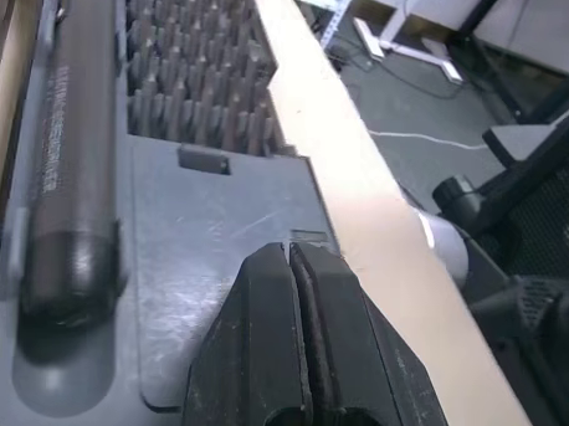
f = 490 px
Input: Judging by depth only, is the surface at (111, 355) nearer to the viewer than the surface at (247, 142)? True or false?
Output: true
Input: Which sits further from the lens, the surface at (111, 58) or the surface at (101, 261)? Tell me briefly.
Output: The farther one is the surface at (111, 58).
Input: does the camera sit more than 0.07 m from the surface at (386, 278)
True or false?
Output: true
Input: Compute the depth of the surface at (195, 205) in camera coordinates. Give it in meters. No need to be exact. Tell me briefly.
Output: Estimated at 0.11 m.
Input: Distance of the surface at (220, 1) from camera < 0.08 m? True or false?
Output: false
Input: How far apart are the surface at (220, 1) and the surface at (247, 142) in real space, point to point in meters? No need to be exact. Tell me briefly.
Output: approx 0.08 m
